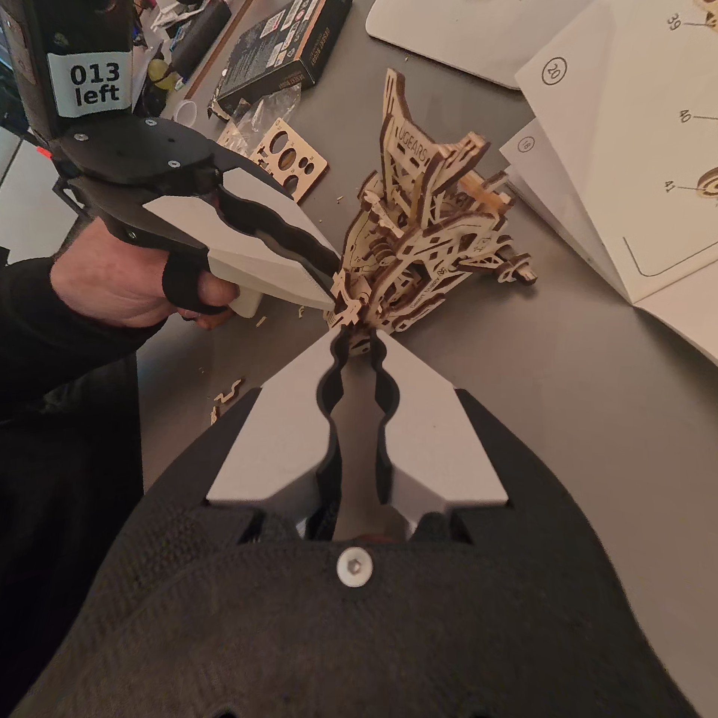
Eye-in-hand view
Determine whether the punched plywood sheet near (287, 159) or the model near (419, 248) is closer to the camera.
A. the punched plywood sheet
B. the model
B.
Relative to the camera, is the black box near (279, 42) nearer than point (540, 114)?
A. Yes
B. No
B.
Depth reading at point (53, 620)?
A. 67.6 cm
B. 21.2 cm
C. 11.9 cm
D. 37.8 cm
B.
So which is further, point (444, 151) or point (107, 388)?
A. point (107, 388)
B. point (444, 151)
A.
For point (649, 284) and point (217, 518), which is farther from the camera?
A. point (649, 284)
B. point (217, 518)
A.
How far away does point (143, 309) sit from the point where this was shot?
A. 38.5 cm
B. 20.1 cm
B.
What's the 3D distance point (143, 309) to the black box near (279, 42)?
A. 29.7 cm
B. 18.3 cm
A.
